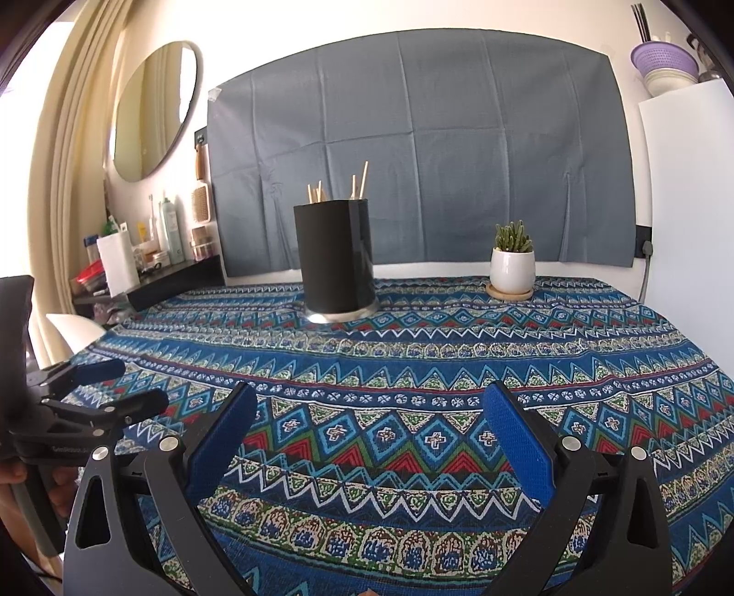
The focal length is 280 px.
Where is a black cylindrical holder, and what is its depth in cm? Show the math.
Location: (332, 230)
Endpoints: (300, 264), (372, 257)
Apparent size = sqrt((372 - 300)**2 + (264 - 257)**2) = 72 px
True size ~ 9.9 cm
Depth = focal length * true size / apparent size = 280 * 9.9 / 72 = 38.5 cm
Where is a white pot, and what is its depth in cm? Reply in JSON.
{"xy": [510, 270], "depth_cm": 39.0}
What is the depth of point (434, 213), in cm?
59.4
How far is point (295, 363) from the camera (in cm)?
28.7
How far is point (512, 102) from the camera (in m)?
0.45
